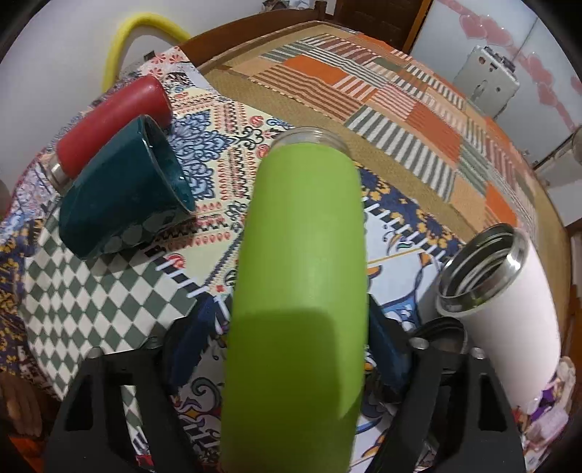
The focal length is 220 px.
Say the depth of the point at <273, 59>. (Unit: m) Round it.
0.51 m

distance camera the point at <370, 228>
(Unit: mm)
151 mm

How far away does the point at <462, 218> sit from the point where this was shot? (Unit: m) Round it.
0.38 m

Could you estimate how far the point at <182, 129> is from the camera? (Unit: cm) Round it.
17 cm

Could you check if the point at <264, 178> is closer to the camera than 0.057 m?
No

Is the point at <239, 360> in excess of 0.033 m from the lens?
Yes

